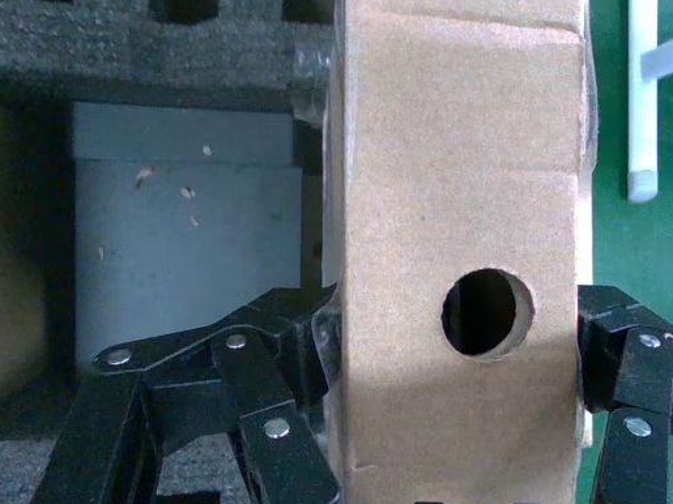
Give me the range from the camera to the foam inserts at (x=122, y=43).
about 35.5cm
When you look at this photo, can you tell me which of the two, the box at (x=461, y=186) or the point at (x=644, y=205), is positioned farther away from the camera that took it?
the point at (x=644, y=205)
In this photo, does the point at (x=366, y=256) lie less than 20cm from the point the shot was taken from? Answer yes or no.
yes
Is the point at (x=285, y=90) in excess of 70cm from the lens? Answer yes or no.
no
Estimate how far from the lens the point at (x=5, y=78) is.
about 37.2cm
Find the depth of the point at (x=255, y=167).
about 45.6cm
